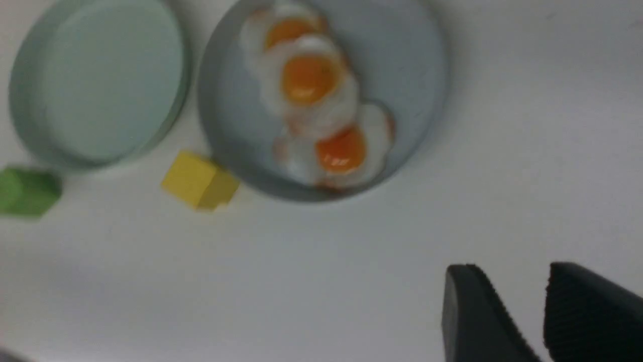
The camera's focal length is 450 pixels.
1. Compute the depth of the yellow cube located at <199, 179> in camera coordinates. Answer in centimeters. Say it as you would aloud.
Thirty-three centimetres
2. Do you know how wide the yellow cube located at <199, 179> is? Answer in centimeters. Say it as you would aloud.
Five centimetres
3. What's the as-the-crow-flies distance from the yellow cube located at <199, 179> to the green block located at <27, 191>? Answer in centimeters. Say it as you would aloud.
Sixteen centimetres
